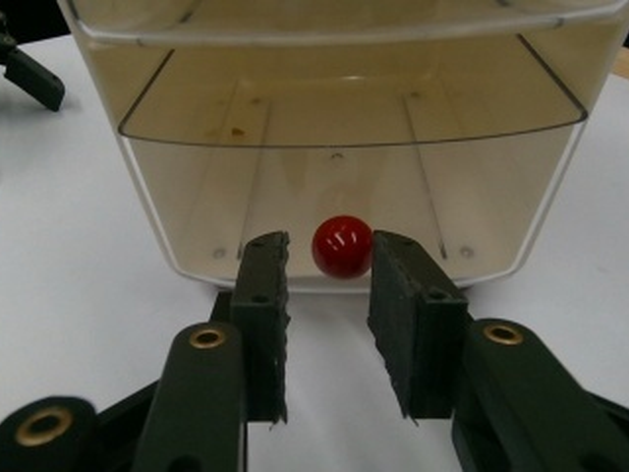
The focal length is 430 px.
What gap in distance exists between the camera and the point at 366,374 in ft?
0.493

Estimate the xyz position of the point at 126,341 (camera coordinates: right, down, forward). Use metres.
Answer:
(-0.073, 0.041, 0.161)

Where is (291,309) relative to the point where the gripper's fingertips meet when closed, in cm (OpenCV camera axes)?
(-1.2, 2.1, 5.7)

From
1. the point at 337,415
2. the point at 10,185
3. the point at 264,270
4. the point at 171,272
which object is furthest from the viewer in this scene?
the point at 10,185

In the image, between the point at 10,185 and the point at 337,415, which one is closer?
the point at 337,415

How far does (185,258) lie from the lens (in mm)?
150

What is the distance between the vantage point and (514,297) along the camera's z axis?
0.173 meters

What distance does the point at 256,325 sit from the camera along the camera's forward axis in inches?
2.86

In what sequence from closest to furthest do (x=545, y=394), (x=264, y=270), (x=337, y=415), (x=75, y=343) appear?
1. (x=545, y=394)
2. (x=264, y=270)
3. (x=337, y=415)
4. (x=75, y=343)

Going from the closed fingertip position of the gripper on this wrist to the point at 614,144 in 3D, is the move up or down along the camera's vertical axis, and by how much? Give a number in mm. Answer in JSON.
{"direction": "up", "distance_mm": 60}

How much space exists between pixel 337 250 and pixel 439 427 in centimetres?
7.2

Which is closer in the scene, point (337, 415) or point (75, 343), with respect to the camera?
point (337, 415)

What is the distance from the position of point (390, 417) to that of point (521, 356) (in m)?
0.085

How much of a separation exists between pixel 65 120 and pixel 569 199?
1.017 feet

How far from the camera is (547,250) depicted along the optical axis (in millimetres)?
190

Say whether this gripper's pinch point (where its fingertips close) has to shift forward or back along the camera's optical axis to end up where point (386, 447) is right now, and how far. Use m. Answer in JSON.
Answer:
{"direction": "forward", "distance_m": 0.021}

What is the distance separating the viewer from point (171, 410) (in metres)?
0.053

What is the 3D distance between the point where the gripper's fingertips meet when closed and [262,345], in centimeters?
4.2

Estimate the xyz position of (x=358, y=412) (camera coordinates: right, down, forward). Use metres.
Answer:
(0.014, 0.058, 0.141)

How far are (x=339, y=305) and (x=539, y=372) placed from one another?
111mm

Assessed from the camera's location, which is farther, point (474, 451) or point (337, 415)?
point (337, 415)

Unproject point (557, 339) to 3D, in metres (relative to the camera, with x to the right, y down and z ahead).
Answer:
(0.088, 0.038, 0.159)

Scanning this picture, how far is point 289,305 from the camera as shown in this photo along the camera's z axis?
17.1cm

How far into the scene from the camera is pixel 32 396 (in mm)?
146

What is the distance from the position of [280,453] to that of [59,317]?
10.7 centimetres

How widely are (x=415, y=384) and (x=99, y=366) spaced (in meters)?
0.126

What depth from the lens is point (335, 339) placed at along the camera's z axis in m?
0.161
